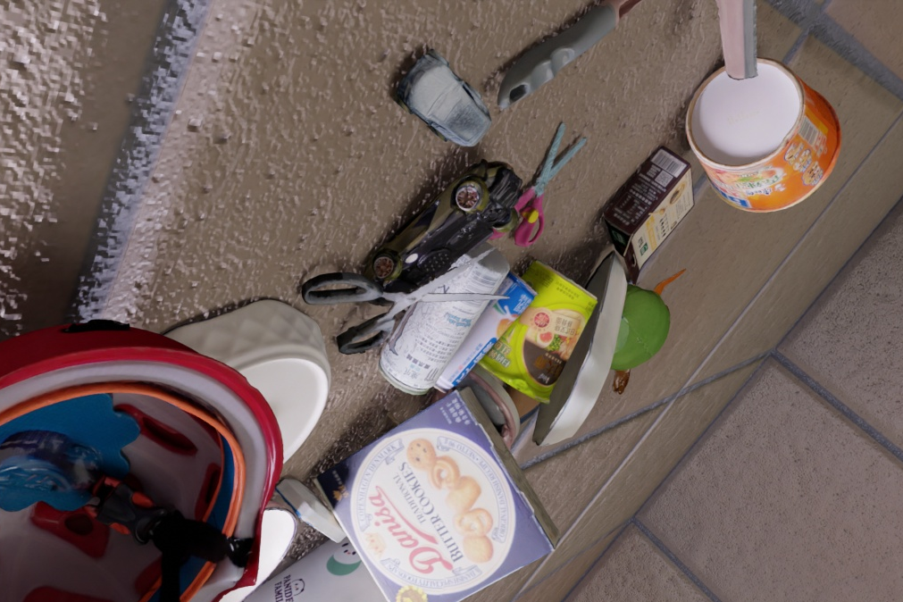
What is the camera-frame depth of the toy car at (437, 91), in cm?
55.4
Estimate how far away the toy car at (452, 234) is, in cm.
65.1
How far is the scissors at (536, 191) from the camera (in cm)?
74.4
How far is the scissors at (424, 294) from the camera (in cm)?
65.1
